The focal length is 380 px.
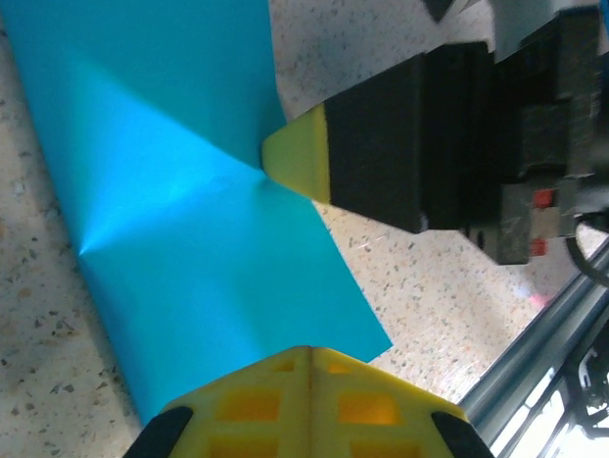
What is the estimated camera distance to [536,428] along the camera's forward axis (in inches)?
10.55

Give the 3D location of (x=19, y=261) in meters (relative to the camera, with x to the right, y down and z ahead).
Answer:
(-0.083, 0.009, 0.110)

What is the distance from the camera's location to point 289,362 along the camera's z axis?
8.2 centimetres

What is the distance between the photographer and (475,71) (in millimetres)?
121

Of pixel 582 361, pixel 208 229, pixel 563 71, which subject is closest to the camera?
pixel 563 71

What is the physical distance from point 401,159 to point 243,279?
0.075 m

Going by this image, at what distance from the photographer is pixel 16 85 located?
114mm

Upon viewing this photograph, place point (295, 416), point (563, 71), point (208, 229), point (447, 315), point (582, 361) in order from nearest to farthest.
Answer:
point (295, 416), point (563, 71), point (208, 229), point (447, 315), point (582, 361)

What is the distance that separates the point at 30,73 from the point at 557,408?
0.377 m

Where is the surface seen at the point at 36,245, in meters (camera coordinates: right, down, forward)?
(-0.080, 0.005, 0.112)

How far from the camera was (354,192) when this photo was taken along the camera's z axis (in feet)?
0.434

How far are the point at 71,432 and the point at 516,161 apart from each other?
0.487 ft

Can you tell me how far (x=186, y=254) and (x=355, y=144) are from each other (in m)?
0.071

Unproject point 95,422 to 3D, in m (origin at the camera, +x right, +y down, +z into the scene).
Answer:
(-0.064, 0.059, 0.116)

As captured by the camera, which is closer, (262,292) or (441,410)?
(441,410)

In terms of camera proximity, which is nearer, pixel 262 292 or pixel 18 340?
pixel 18 340

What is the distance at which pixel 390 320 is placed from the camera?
19.5 centimetres

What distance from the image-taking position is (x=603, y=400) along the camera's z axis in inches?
12.41

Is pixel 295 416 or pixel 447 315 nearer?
pixel 295 416

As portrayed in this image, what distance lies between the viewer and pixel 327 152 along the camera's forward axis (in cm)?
13.1

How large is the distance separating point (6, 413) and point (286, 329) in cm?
9.3

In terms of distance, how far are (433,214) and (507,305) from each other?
173 millimetres

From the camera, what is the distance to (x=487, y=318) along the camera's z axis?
0.247 metres
